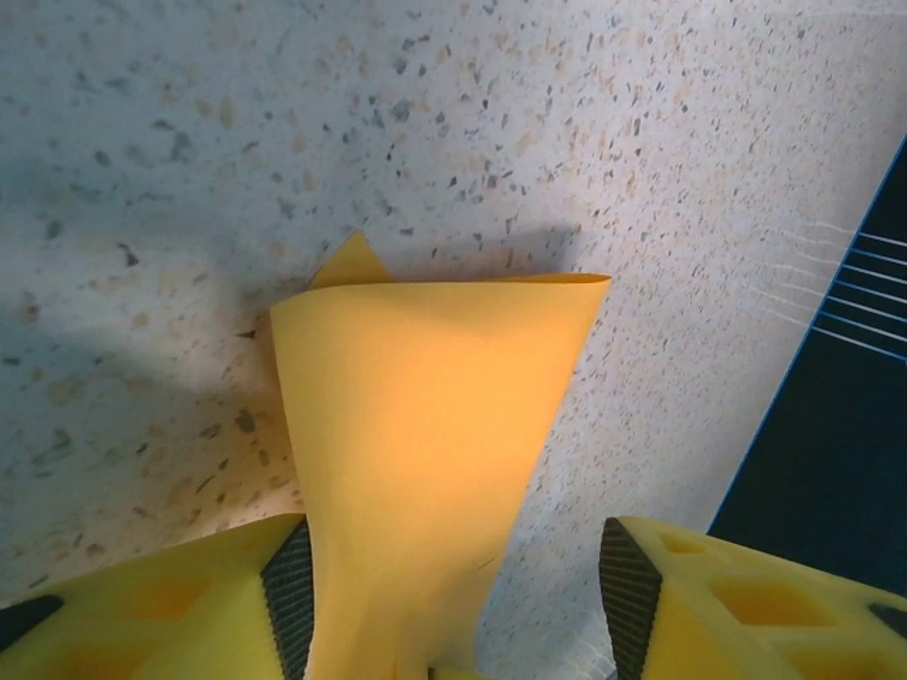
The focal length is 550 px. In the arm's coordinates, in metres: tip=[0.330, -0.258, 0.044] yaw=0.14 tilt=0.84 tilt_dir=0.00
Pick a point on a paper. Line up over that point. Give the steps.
Paper: pixel (423, 388)
Spot straight below the gripper: (360, 463)
Error right in the picture ≈ 0.017 m
Error up in the picture ≈ 0.009 m
Picture right, in the arm's axes = (cos(yaw), sin(yaw)) = (cos(0.14), sin(0.14)) = (0.990, 0.140)
Picture up, in the arm's axes = (-sin(yaw), cos(yaw)) = (-0.140, 0.990)
Move = error right × picture right + error up × picture up = 0.017 × (0.990, 0.140) + 0.009 × (-0.140, 0.990) = (0.016, 0.011) m
Goal = tip + move = (0.330, -0.258) + (0.016, 0.011) = (0.346, -0.247) m
Distance to move = √(0.016² + 0.011²) = 0.019 m
Already lined up (within 0.02 m)? 0.019 < 0.02, so yes
